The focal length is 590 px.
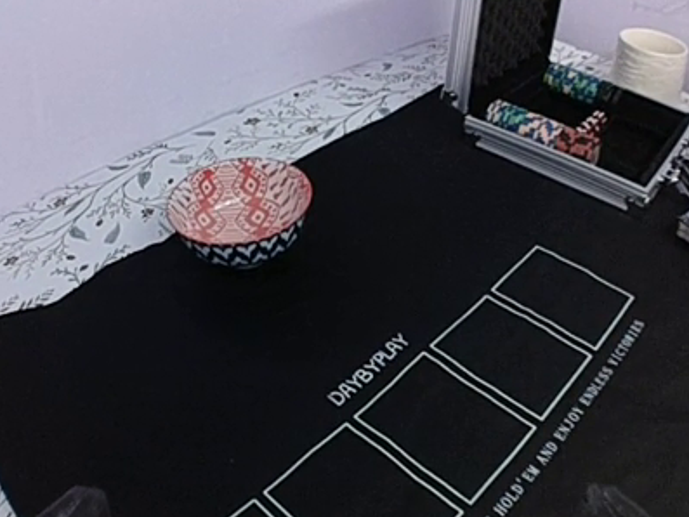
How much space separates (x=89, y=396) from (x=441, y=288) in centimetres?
27.4

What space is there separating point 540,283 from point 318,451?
222mm

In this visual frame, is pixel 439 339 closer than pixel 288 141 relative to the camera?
Yes

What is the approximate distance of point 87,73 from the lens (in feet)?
1.785

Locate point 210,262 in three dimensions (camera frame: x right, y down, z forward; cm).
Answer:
(-10.4, 0.4, 45.2)

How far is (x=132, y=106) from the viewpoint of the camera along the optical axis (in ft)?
1.962

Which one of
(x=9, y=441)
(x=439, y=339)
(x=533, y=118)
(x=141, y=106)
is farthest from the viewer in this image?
(x=141, y=106)

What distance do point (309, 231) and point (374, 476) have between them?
236mm

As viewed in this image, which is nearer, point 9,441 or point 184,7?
point 9,441

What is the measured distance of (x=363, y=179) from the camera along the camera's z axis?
564 mm

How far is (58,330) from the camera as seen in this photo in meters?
0.424

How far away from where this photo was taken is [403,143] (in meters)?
0.612

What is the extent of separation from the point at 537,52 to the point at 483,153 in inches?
7.41

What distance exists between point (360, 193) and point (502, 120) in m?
0.170

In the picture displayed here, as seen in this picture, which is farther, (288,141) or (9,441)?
(288,141)

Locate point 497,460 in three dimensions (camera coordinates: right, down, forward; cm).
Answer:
(9.3, 12.5, 34.2)

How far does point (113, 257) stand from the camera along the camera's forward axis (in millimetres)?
500

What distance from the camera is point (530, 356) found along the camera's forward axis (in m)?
0.400

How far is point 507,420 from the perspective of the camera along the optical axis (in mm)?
363

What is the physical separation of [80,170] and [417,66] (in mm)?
453

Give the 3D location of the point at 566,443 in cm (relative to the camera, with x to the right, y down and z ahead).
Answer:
(14.1, 11.9, 34.7)

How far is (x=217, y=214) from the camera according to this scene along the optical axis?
507 mm

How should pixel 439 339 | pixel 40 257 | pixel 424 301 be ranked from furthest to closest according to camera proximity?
pixel 40 257, pixel 424 301, pixel 439 339
